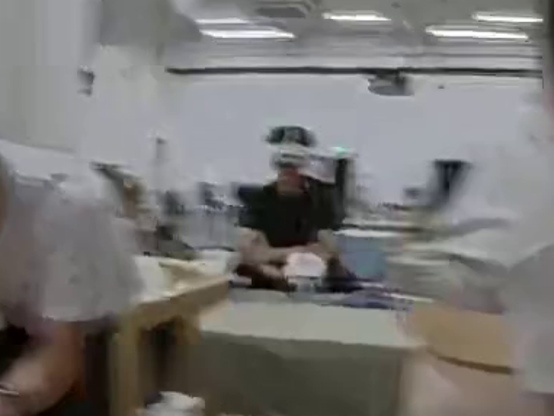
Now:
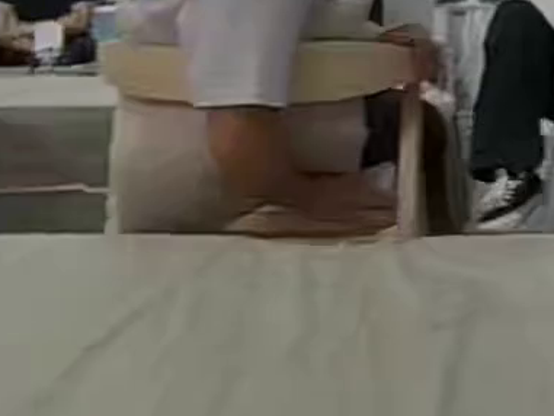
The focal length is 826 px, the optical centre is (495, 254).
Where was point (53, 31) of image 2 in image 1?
[307, 259]
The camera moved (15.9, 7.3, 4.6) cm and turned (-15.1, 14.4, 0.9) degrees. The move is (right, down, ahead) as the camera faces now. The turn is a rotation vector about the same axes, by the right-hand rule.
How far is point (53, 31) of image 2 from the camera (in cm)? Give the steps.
Match in image 1: (307, 259)
Lens distortion: too large to triangulate
Depth by eye: about 283.2 cm
